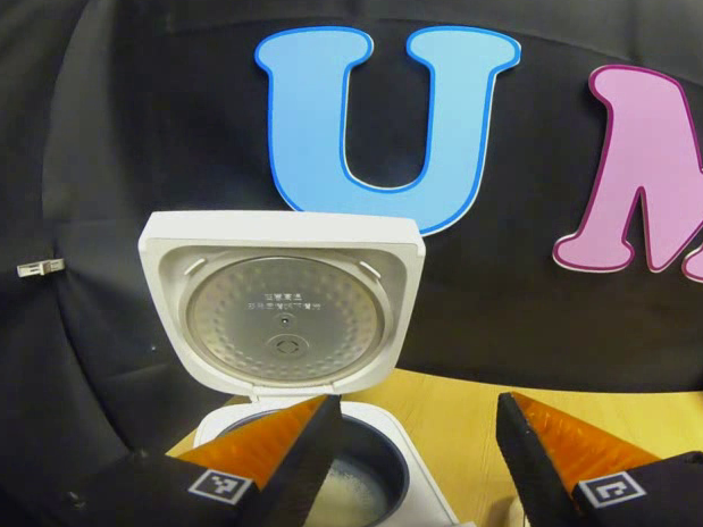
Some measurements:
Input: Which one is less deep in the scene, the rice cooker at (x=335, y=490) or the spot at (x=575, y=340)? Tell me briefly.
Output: It looks like the rice cooker at (x=335, y=490) is nearer.
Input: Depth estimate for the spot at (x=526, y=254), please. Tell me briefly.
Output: The camera is 44.1cm from the spot at (x=526, y=254).
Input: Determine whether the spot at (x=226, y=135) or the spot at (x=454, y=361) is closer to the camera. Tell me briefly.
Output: The nearer one is the spot at (x=226, y=135).
